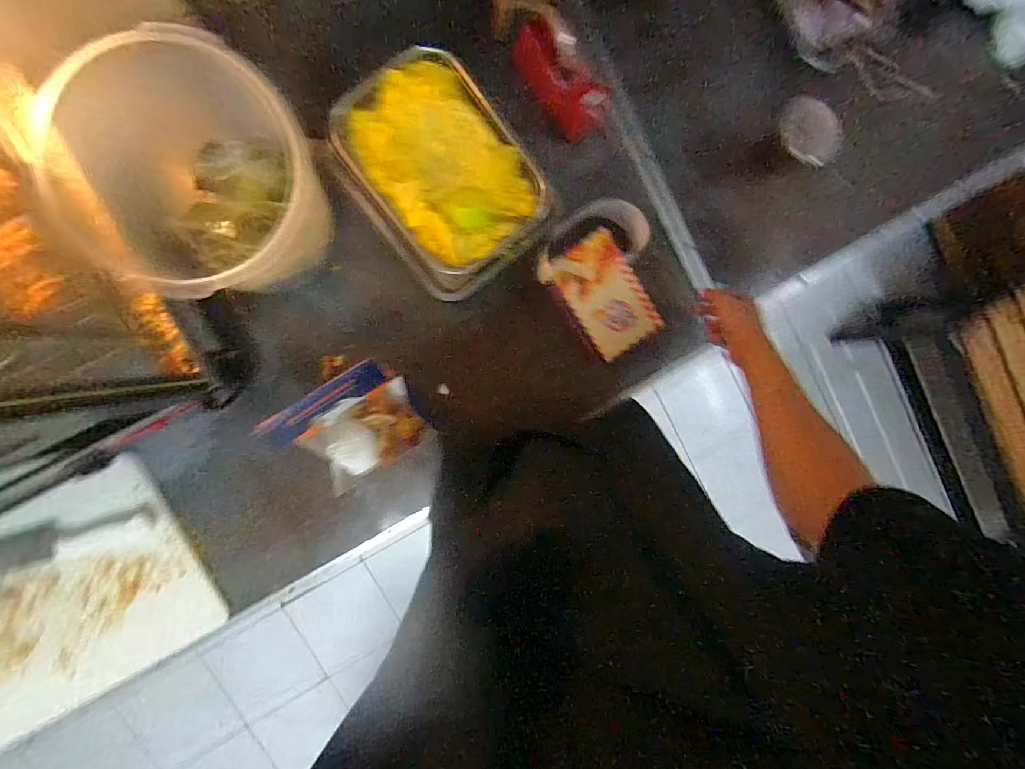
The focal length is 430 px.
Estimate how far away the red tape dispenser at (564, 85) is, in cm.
66.0
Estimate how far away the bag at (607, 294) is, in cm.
67.0
